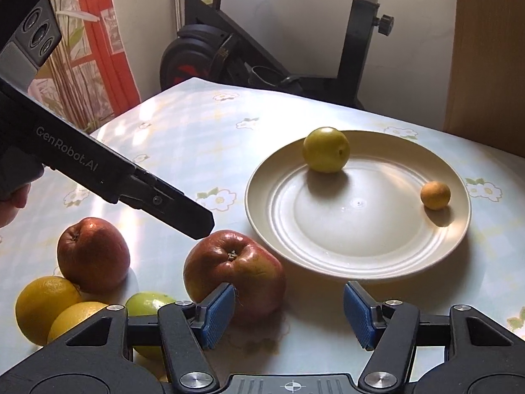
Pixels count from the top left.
Moving the orange fruit at (78, 312) the least distance sideways to touch a side border, which border, left or right, would it touch?
left

A guess about which side of the green fruit at (144, 303) the yellow fruit at (325, 151) is on turned out correct. Which side was guessed, left or right?
right

Scanning this image right to left, as in Arabic, would you reach the green fruit at (144, 303) after or before the centre?
after

Suppose the arm on whichever side of the frame is closer handles the orange fruit at (78, 312). Is that the right-side arm?
no

